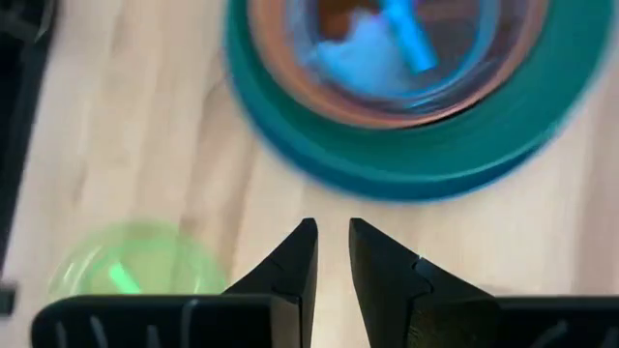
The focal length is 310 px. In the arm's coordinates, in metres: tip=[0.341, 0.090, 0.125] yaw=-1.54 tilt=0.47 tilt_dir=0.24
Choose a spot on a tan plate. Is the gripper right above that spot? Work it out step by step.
Tan plate: at (340, 107)
Spot straight below the gripper: (339, 217)
Error right in the image ≈ 0.001 m
Error up in the image ≈ 0.071 m
Image right, in the arm's axes = (cos(yaw), sin(yaw)) = (cos(-1.54), sin(-1.54)) = (0.031, -1.000)
Image up, in the arm's axes = (-sin(yaw), cos(yaw)) = (1.000, 0.031)
Move = error right · image right + error up · image up = 0.001 · (0.031, -1.000) + 0.071 · (1.000, 0.031) = (0.071, 0.001) m
New position = tip + move = (0.341, 0.090) + (0.071, 0.001) = (0.412, 0.091) m
Distance to move = √(0.071² + 0.001²) = 0.071 m
Lined up (within 0.02 m)? 0.071 ≥ 0.02, so no
